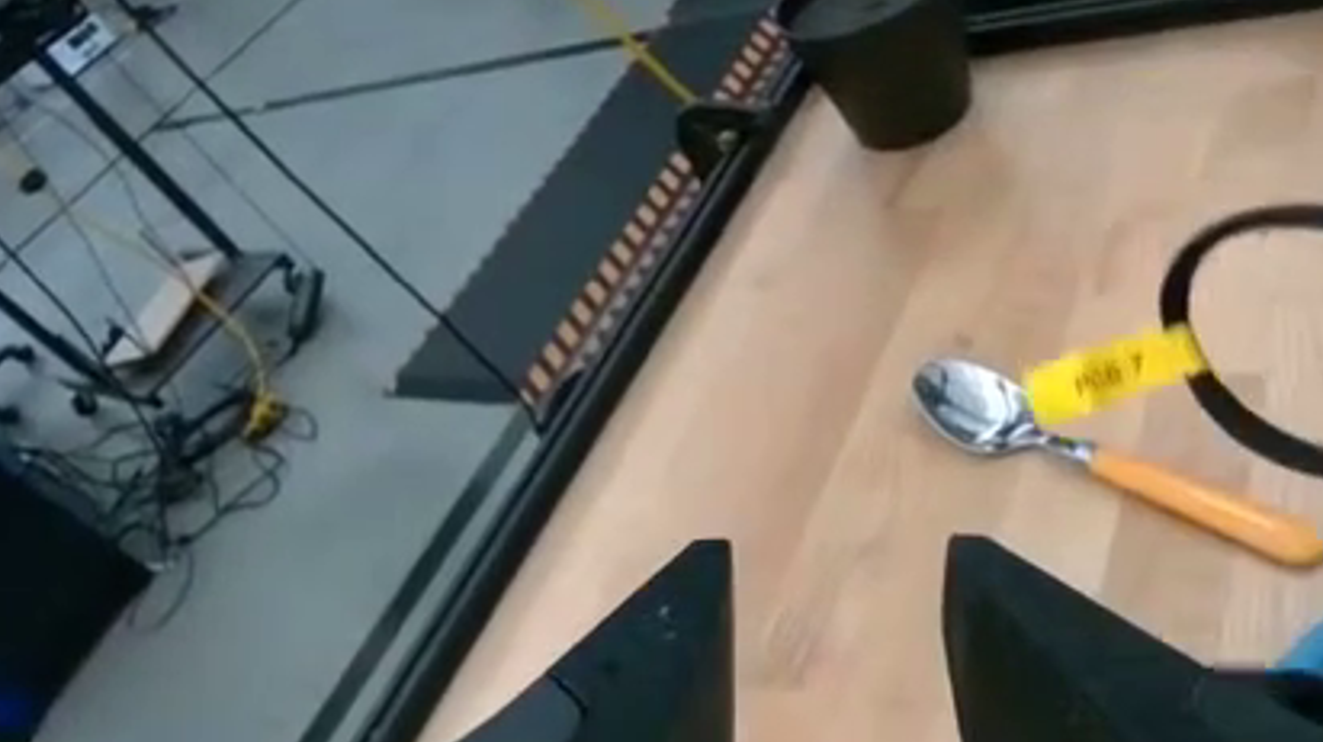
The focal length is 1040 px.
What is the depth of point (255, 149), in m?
3.918
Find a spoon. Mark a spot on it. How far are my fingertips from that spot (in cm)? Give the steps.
Where the fingertips would meet: pixel (856, 590), depth: about 11.0 cm
Spoon: pixel (977, 403), depth: about 47.5 cm
Forward = object depth - fingertip depth = 47.5 - 11.0 = 36.5 cm
Right of the fingertips: about 8.9 cm
Down from the fingertips: about -2.1 cm
Distance = sqrt(forward^2 + right^2 + down^2) = sqrt(36.5^2 + 8.9^2 + (-2.1)^2) = 37.6 cm
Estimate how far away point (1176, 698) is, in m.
0.068
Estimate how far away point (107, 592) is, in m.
2.269
